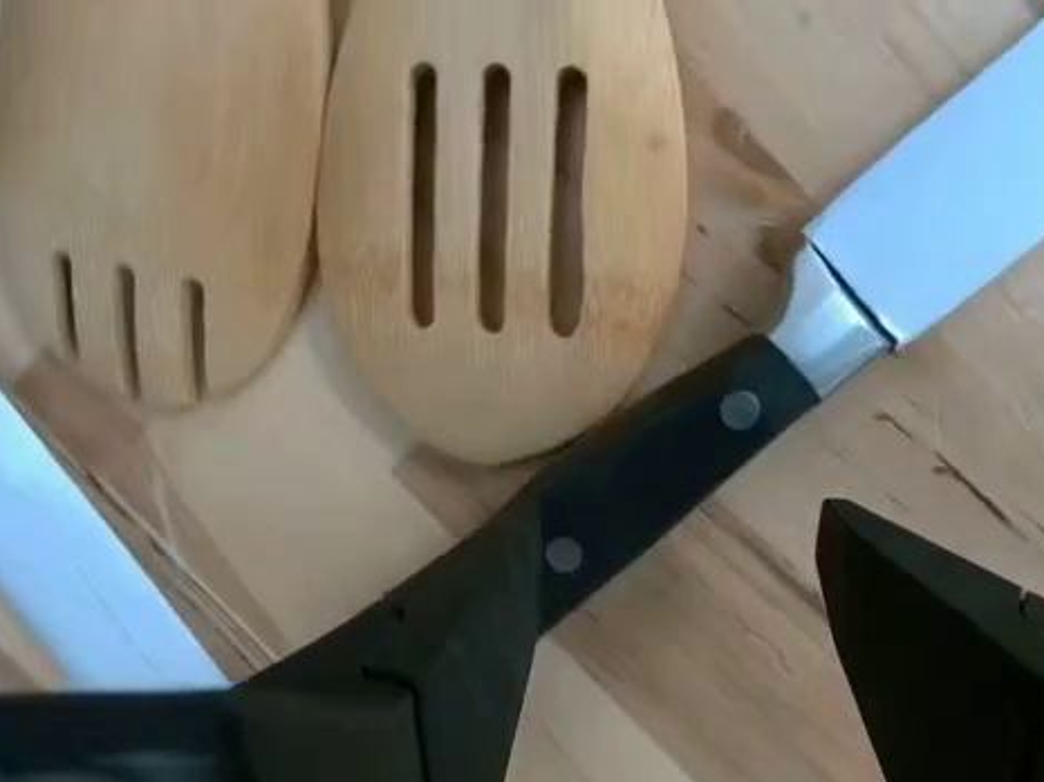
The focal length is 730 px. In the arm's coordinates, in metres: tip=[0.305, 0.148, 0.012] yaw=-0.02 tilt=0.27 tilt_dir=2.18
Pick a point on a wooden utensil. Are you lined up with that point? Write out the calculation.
Wooden utensil: pixel (505, 187)
Going straight down, the gripper lands at: (697, 506)
Gap right in the picture ≈ -0.036 m
Gap up in the picture ≈ 0.053 m
Picture right, in the arm's axes = (cos(yaw), sin(yaw)) = (cos(-0.02), sin(-0.02)) = (1.000, -0.020)
Picture up, in the arm's axes = (-sin(yaw), cos(yaw)) = (0.020, 1.000)
Move = gap right × picture right + gap up × picture up = -0.036 × (1.000, -0.020) + 0.053 × (0.020, 1.000) = (-0.035, 0.054) m
Goal = tip + move = (0.305, 0.148) + (-0.035, 0.054) = (0.270, 0.202) m
Distance to move = √((-0.035)² + 0.054²) = 0.064 m
Lined up (within 0.02 m)? 0.064 ≥ 0.02, so no
